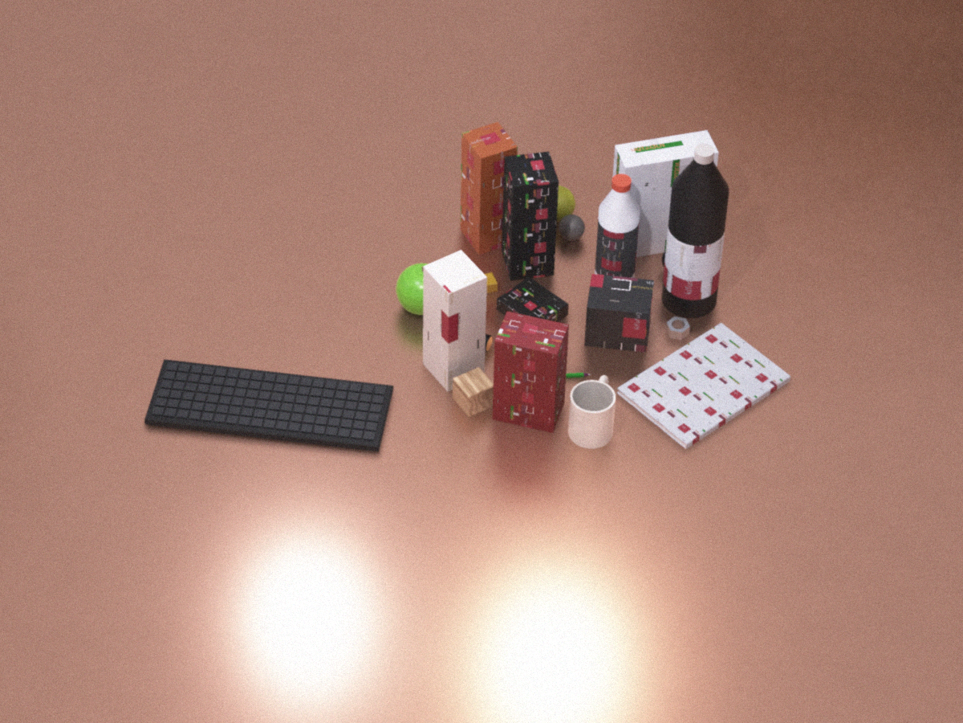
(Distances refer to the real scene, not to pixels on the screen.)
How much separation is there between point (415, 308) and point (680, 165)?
47.2 centimetres

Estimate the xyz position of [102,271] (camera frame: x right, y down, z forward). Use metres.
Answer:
(-0.606, -0.143, 4.102)

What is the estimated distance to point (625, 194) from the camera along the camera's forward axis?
3.980 m

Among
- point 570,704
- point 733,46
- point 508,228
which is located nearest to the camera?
point 570,704

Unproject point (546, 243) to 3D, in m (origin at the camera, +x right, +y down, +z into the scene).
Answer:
(0.104, -0.187, 4.059)

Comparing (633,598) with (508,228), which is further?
(508,228)

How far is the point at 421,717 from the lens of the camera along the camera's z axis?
3494 mm

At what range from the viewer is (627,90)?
444.5 centimetres

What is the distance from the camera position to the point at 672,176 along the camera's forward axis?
13.257ft

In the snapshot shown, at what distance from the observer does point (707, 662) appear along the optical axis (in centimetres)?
357.0

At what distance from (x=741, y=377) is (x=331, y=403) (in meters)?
0.630

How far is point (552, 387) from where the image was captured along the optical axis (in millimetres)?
3802

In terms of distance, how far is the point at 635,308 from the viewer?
394.2 centimetres

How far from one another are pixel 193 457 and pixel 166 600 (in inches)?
10.82

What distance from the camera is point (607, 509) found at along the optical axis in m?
3.765

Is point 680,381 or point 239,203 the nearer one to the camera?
point 680,381

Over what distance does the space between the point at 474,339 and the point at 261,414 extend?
341 mm
